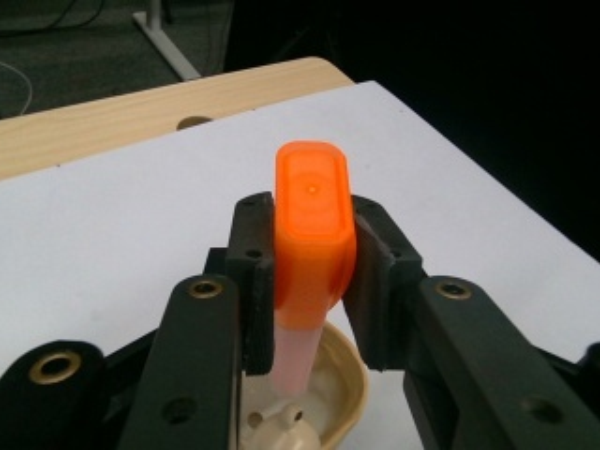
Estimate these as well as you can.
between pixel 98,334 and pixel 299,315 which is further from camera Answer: Pixel 98,334.
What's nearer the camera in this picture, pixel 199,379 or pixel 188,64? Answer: Pixel 199,379.
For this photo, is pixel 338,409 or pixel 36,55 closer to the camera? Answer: Pixel 338,409.
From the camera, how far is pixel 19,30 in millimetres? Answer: 1465mm.
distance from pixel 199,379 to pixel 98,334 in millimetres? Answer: 236mm.
